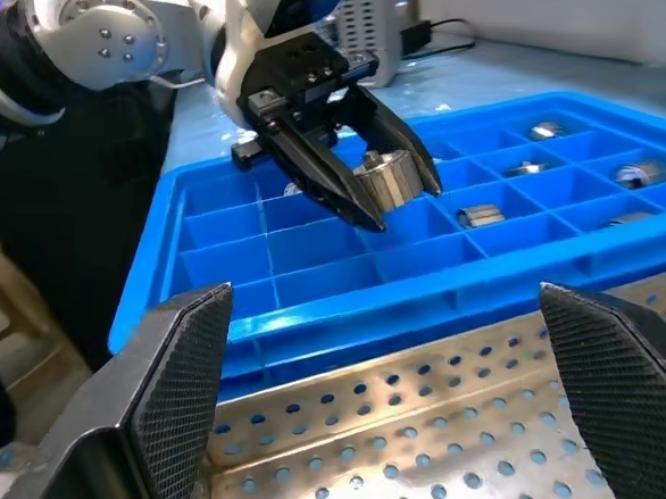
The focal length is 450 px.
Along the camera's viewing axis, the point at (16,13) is 24.2 cm out.
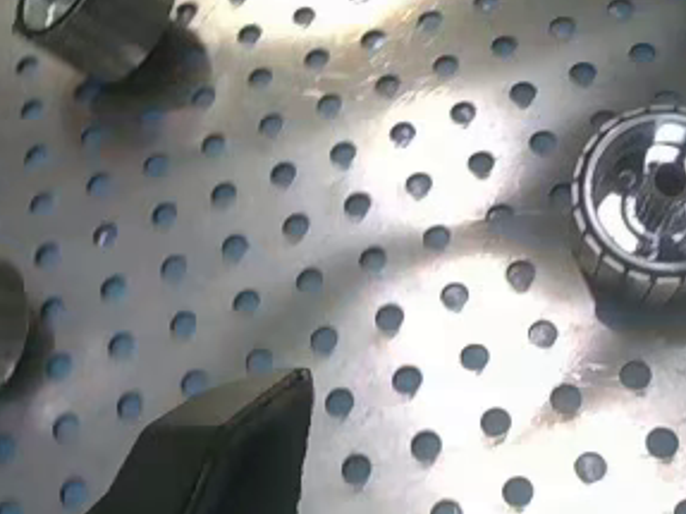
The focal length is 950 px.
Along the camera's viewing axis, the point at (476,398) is 18.9 cm out.
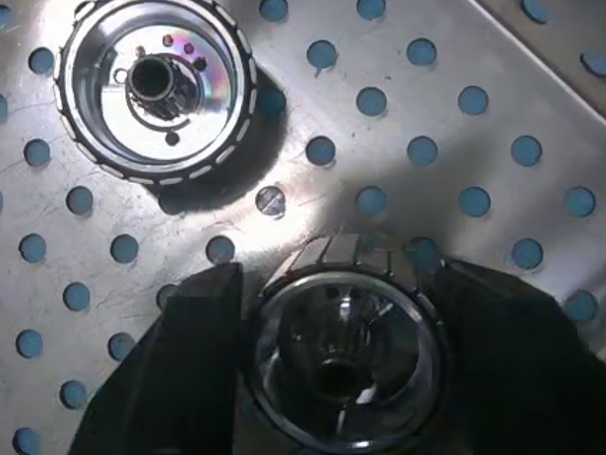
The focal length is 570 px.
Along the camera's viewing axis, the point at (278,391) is 10.1 cm out.
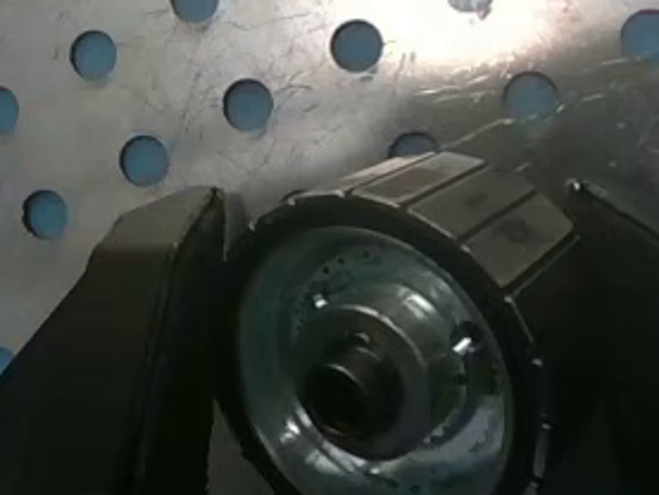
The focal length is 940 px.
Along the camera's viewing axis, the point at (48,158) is 11.9 cm out.
